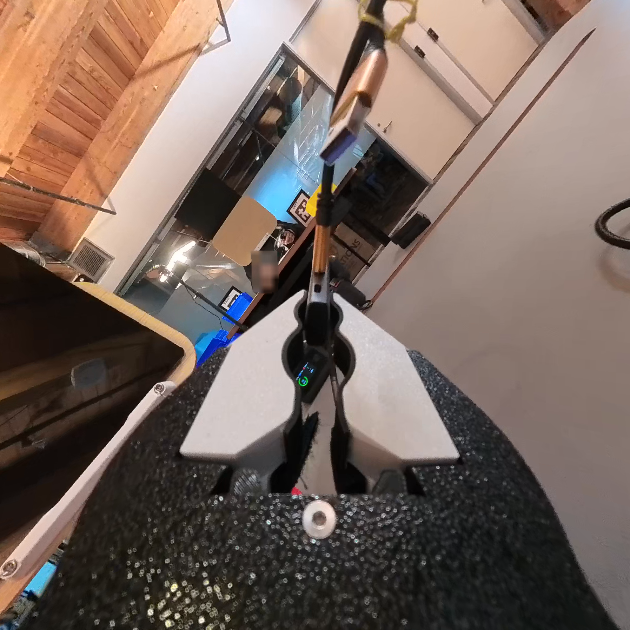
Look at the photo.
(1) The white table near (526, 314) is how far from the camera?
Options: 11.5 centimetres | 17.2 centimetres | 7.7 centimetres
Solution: 17.2 centimetres
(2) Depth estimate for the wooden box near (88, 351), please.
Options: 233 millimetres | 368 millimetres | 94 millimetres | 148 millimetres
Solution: 368 millimetres
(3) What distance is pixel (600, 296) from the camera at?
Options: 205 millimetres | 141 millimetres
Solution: 141 millimetres
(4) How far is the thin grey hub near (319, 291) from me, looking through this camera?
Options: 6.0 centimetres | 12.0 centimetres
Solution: 12.0 centimetres
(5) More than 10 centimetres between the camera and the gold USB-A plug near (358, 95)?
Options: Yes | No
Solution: No
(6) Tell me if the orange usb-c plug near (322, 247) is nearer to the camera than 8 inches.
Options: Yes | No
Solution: Yes
